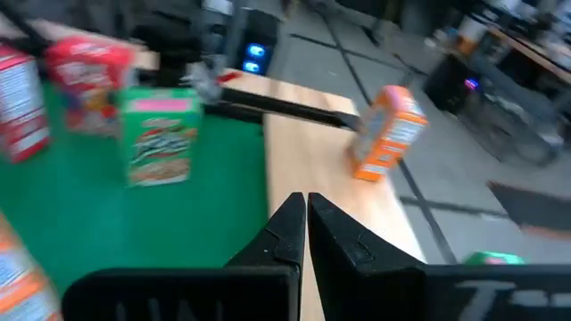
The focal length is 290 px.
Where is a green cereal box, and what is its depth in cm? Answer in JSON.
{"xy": [161, 111], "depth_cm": 29.6}
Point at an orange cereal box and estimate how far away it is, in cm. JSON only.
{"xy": [28, 300], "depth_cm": 15.9}
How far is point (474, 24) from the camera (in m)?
3.358
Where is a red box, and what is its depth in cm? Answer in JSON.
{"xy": [90, 61], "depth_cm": 32.7}
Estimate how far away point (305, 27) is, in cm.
366.9
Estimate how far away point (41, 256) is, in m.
0.275
